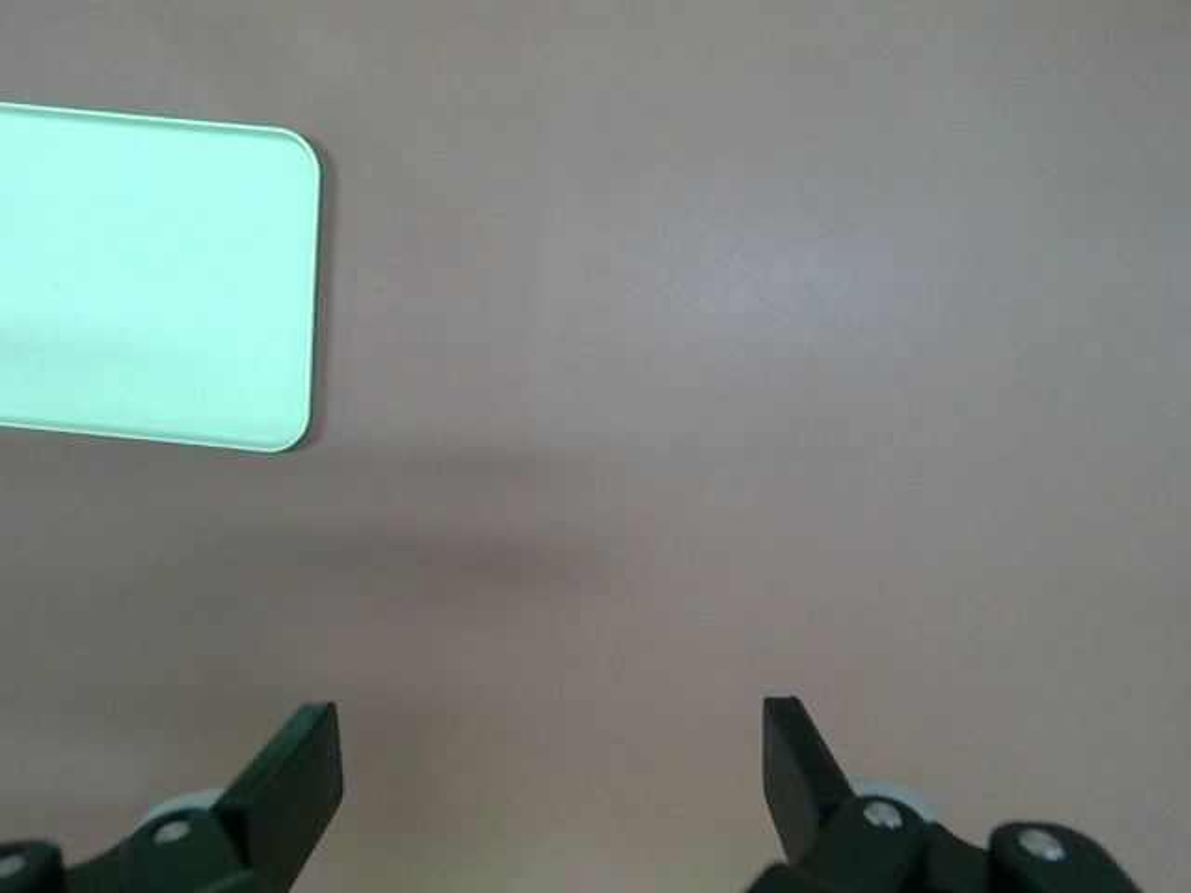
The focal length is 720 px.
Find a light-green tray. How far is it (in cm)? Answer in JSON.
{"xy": [159, 240], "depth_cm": 59.7}
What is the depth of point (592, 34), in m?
0.569
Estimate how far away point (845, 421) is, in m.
0.601
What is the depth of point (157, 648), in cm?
64.9
